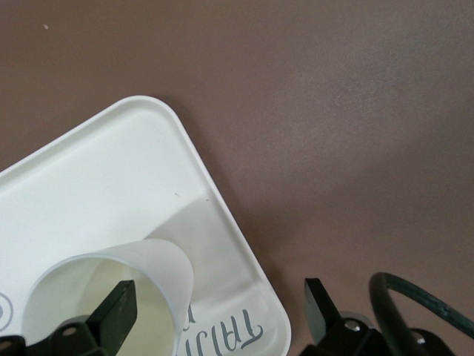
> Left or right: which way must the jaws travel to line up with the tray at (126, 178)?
left
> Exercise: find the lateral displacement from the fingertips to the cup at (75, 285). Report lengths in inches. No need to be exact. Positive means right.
-3
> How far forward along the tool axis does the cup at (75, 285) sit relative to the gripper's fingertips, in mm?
9
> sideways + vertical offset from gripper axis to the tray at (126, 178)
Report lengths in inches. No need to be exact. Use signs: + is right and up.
(-3, 2)
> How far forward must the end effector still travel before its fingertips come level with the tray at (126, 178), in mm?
60
